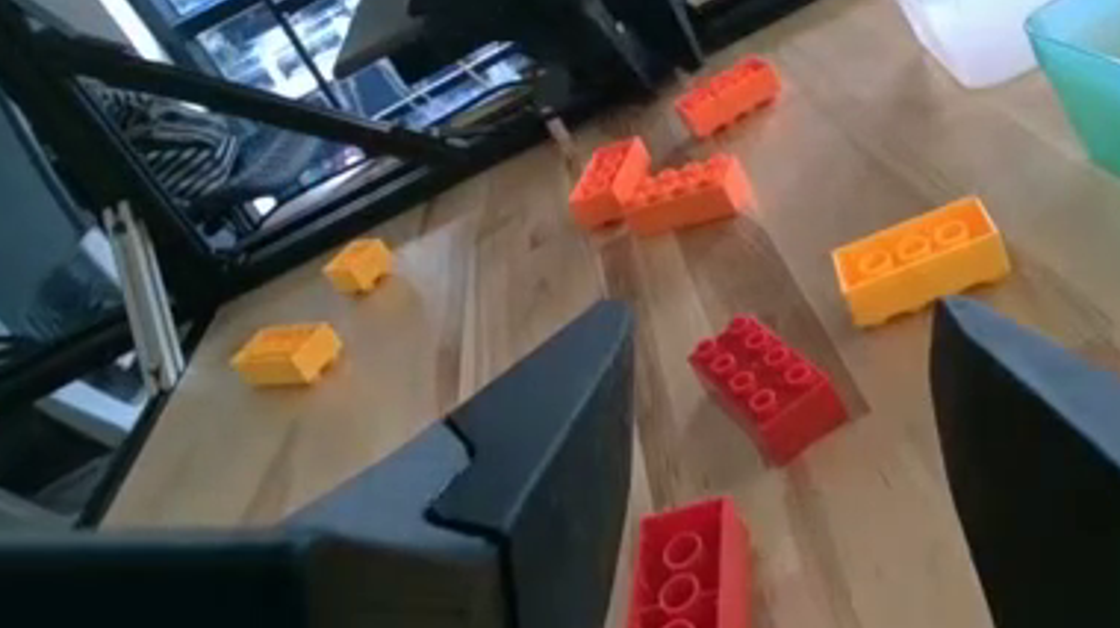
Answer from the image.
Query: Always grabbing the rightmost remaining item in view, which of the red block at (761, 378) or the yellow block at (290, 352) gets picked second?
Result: the yellow block
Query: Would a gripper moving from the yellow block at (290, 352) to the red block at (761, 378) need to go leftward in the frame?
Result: no
